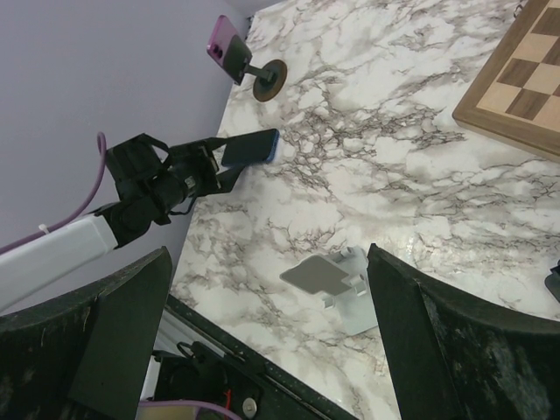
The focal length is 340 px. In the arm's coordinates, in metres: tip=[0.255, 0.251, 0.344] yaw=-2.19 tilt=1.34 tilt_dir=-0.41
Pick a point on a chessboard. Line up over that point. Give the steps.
Chessboard: at (510, 104)
Spot straight below the gripper: (471, 312)
Error right in the picture: about 0.092 m
Error up in the picture: about 0.214 m
Picture right, in the arm's axes = (cos(yaw), sin(yaw)) = (cos(-2.19), sin(-2.19)) = (-0.580, -0.814)
Picture up, in the arm's axes = (-sin(yaw), cos(yaw)) = (0.814, -0.580)
Move = error right * picture right + error up * picture up = 0.092 * (-0.580, -0.814) + 0.214 * (0.814, -0.580) = (0.121, -0.199) m
Goal = tip + move = (0.255, 0.251) + (0.121, -0.199) = (0.376, 0.052) m
Length of the move = sqrt(0.121^2 + (-0.199)^2) = 0.233 m
Lined up already (within 0.02 m)? 0.233 >= 0.02, so no
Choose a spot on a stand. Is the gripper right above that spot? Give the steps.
Stand: at (337, 276)
Spot straight below the gripper: (471, 312)
Error right in the picture: about -0.123 m
Error up in the picture: about 0.049 m
Picture right, in the arm's axes = (cos(yaw), sin(yaw)) = (cos(-2.19), sin(-2.19)) = (-0.580, -0.814)
Picture up, in the arm's axes = (-sin(yaw), cos(yaw)) = (0.814, -0.580)
Move = error right * picture right + error up * picture up = -0.123 * (-0.580, -0.814) + 0.049 * (0.814, -0.580) = (0.111, 0.072) m
Goal = tip + move = (0.255, 0.251) + (0.111, 0.072) = (0.366, 0.323) m
Length of the move = sqrt(0.111^2 + 0.072^2) = 0.132 m
Lined up (within 0.02 m)? 0.132 >= 0.02, so no
